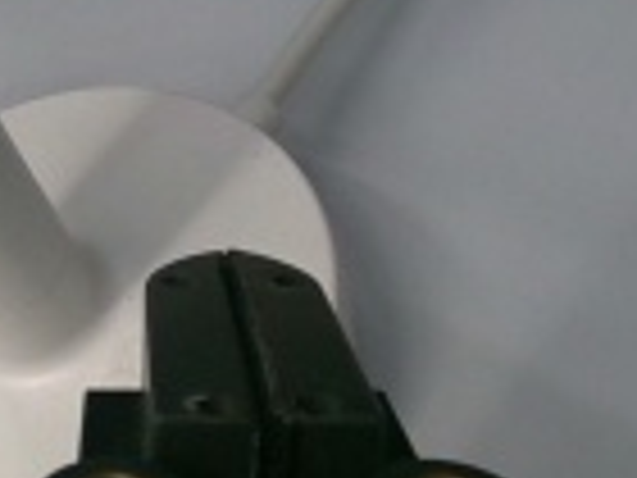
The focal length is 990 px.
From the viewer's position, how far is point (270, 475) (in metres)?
0.076

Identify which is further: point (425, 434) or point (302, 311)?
point (425, 434)

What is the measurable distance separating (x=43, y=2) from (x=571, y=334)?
15.5cm

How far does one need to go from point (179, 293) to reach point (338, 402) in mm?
24

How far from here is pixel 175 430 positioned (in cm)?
7.4

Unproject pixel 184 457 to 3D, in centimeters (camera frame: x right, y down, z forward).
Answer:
(-1.0, 1.7, 7.4)

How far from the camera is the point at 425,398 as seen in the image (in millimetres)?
178

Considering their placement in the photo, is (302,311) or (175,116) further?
(175,116)

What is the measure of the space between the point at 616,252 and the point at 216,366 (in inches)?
4.80

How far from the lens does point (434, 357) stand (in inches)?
7.15

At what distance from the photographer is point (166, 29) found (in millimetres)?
239

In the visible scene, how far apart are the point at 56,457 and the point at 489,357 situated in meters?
0.077

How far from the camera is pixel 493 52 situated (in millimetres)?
218

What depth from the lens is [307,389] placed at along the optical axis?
8.0cm

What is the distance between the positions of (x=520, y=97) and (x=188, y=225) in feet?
0.259

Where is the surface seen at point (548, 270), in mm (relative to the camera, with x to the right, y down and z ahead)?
(40, 6, 188)

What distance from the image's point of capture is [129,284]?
0.532ft

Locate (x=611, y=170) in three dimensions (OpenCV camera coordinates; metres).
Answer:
(0.053, -0.013, 0.198)

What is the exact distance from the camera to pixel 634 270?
7.32 inches

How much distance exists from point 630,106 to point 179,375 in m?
0.147
